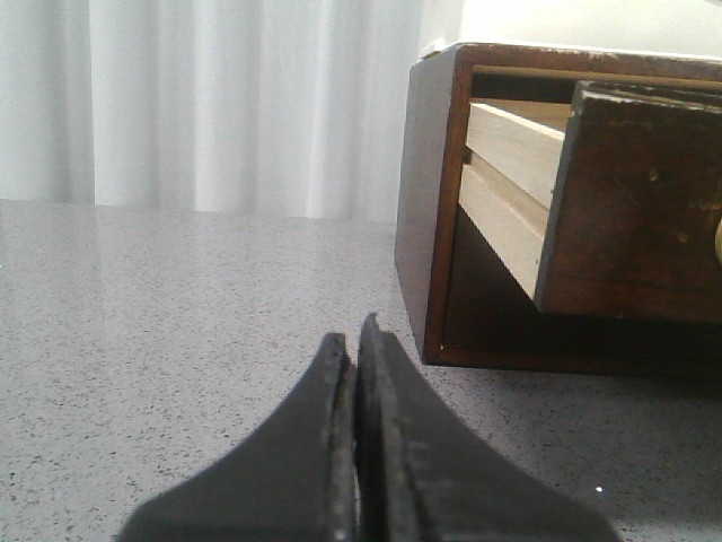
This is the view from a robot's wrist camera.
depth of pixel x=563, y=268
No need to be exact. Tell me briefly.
It's about 19 centimetres away.
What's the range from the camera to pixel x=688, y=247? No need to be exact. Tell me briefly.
It's roughly 19 centimetres from the lens.
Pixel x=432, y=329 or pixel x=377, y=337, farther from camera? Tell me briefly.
Pixel x=432, y=329 sits farther back.
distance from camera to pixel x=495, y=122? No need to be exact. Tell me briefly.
Roughly 28 centimetres.
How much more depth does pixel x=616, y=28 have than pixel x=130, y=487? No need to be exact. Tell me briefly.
Approximately 8 centimetres.
